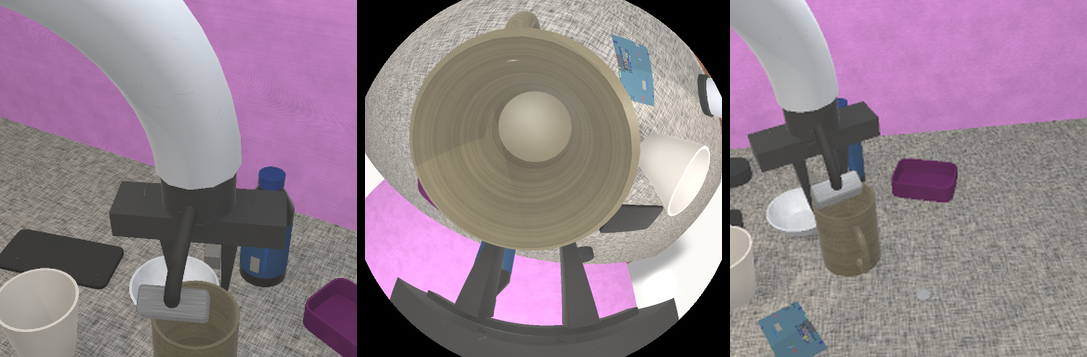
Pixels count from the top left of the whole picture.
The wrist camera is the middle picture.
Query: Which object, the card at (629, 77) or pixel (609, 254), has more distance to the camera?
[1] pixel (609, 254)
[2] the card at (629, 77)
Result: [1]
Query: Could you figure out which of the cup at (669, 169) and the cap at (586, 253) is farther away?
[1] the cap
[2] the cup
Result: [1]
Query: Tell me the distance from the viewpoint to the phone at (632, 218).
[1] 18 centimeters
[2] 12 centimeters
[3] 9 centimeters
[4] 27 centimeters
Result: [1]
